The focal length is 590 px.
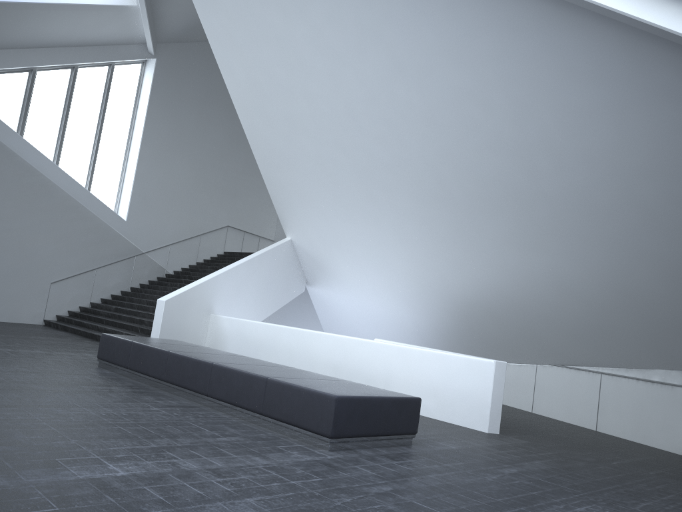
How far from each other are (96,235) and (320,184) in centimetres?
874

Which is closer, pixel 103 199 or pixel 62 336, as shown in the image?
pixel 62 336

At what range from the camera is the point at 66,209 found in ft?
59.6

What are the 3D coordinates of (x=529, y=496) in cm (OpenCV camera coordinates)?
(172, 220, 541)

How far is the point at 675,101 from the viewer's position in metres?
6.94

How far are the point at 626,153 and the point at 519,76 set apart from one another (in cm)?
179

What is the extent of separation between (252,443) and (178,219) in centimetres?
1745

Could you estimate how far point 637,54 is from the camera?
6.90 meters

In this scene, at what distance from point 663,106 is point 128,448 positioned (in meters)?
6.96

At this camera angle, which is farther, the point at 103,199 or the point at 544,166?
the point at 103,199

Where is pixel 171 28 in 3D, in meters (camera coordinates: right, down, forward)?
(-5.82, -7.80, 20.27)

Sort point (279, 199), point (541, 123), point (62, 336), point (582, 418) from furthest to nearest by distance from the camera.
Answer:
point (279, 199), point (62, 336), point (582, 418), point (541, 123)

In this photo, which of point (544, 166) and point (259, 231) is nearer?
point (544, 166)

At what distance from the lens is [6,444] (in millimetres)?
4657

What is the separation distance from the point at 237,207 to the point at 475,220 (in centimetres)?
1572

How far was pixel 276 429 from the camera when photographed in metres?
6.68

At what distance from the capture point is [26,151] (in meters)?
16.9

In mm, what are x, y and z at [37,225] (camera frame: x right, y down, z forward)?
(-8928, -892, 17383)

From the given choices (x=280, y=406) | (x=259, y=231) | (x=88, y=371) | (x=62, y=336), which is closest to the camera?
(x=280, y=406)

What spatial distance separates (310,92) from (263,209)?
14.8 metres

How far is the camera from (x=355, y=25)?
9.99 meters

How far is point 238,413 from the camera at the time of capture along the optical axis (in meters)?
7.21

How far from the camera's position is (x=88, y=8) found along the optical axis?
1647cm
